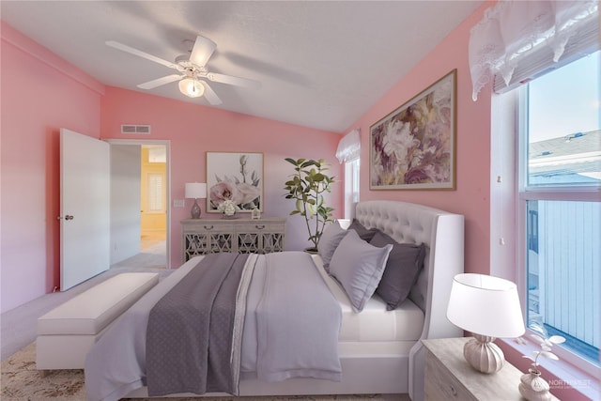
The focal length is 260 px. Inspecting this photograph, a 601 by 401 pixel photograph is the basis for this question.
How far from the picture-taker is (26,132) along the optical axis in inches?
116

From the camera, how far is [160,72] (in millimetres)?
3416

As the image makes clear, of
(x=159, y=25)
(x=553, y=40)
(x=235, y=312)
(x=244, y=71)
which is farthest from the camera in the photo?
(x=244, y=71)

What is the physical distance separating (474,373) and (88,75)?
17.4 ft

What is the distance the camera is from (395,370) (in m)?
1.57

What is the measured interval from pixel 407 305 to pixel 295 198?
2942 mm

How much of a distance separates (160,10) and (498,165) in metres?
2.63

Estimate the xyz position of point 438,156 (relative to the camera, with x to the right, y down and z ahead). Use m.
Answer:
(0.97, -0.31, 1.87)

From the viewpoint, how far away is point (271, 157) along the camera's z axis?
4516 millimetres

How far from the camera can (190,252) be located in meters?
3.94

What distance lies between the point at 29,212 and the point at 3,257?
53cm

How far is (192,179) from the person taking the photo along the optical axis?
4383 millimetres

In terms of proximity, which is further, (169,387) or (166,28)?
(166,28)

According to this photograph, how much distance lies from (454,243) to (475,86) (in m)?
0.87

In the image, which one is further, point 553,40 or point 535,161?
point 535,161

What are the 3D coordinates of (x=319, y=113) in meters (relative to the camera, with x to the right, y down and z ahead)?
(0.27, -1.24, 3.74)

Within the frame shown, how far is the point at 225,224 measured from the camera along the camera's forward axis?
3.99m

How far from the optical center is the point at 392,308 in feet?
5.31

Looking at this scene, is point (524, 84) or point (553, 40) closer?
point (553, 40)

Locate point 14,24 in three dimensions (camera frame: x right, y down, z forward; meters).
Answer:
(-2.90, -1.78, 2.68)

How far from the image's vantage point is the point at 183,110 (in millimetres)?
4320

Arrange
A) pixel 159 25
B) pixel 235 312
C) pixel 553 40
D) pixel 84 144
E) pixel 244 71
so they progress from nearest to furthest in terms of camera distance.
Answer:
pixel 553 40 < pixel 235 312 < pixel 159 25 < pixel 244 71 < pixel 84 144

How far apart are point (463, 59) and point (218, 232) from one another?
352 centimetres
